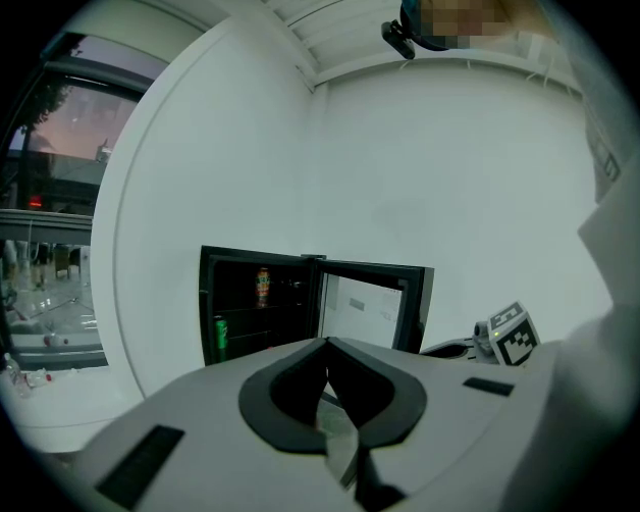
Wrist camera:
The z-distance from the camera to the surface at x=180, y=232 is 50 centimeters.
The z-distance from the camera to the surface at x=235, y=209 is 70 centimeters.
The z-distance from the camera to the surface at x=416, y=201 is 70 centimeters.
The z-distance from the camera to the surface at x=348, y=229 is 89 centimeters.
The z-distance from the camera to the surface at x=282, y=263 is 48 centimeters.
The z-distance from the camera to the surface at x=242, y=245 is 75 centimeters.
